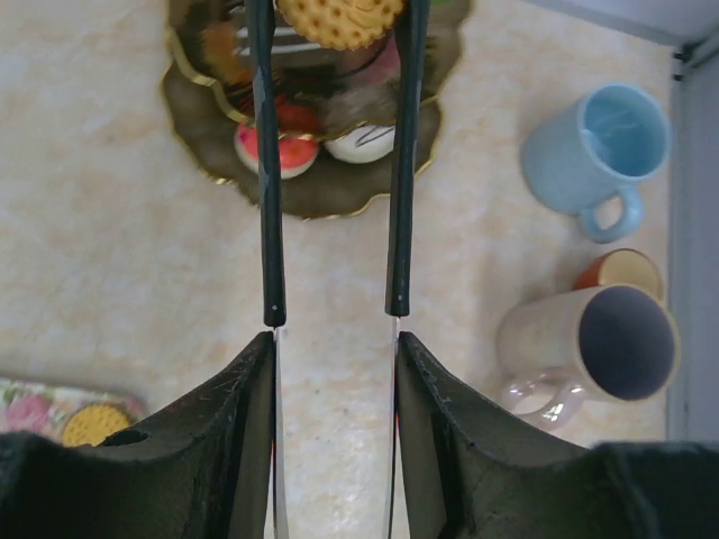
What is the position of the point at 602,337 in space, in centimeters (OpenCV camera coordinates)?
(19.7, 5.5, 39.5)

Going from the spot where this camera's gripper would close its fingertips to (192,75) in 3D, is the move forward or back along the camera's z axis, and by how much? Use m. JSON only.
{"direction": "forward", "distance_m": 0.152}

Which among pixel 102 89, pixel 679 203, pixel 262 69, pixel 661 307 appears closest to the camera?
pixel 262 69

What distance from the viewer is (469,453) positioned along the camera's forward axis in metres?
0.064

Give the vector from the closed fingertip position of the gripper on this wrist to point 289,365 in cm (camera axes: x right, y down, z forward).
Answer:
(-5.3, 5.9, 25.7)

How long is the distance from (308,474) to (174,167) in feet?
0.925

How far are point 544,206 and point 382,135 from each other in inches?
7.31

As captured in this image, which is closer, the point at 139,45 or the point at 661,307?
the point at 661,307

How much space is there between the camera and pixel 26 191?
0.387 metres

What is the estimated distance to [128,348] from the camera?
382 mm

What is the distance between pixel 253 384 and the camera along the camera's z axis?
0.100 metres

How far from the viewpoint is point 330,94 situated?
1.077 ft

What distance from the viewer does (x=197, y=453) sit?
2.44 inches

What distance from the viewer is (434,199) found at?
0.463 metres

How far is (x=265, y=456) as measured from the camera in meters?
0.106

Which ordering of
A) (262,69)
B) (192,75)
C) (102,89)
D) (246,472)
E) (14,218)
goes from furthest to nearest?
(102,89), (14,218), (192,75), (262,69), (246,472)

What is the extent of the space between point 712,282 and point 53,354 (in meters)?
0.630

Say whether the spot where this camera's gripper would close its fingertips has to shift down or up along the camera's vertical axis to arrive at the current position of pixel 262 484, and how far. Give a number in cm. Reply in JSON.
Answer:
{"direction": "down", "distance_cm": 2.4}

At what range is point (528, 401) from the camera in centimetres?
43.0

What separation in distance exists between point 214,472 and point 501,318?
419mm

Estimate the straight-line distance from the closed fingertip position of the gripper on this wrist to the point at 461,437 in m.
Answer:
0.079

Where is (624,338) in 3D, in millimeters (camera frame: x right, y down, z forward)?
(207, 54, 380)

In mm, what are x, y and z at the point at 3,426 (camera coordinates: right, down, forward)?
(-263, 116, 350)

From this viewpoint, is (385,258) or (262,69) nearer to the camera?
(262,69)

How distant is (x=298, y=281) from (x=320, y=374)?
82 millimetres

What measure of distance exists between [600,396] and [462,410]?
11.80 inches

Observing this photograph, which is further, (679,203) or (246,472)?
(679,203)
